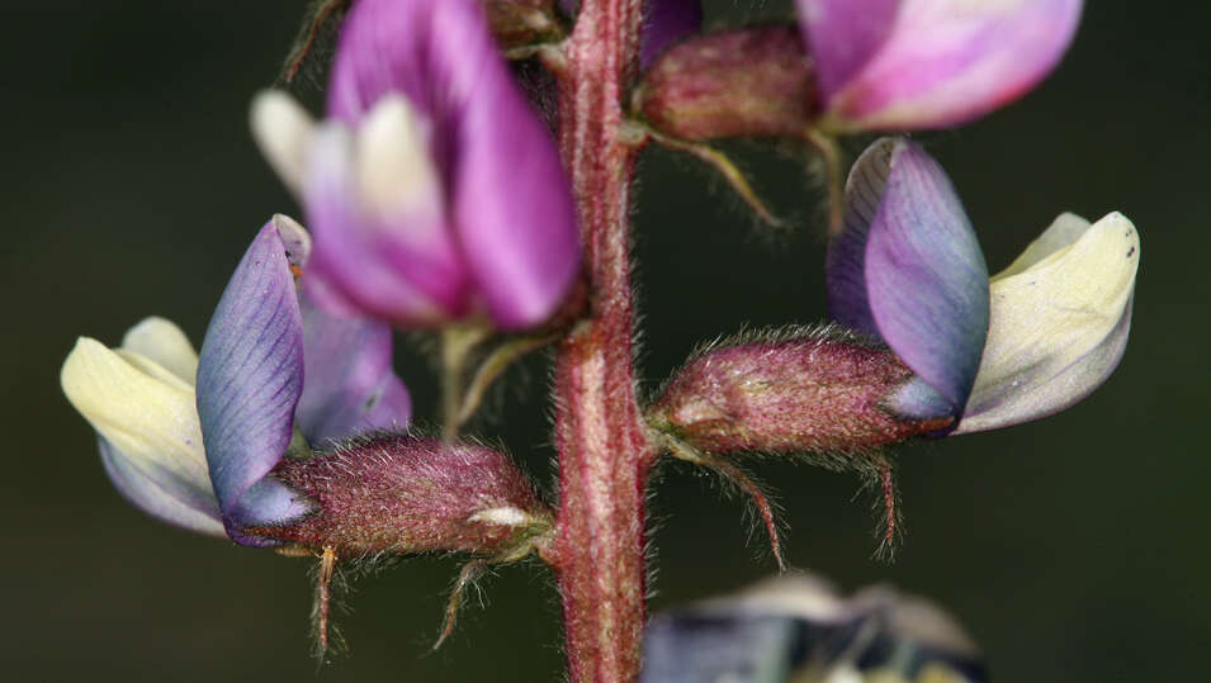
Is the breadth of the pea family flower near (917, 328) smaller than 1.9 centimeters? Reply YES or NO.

YES

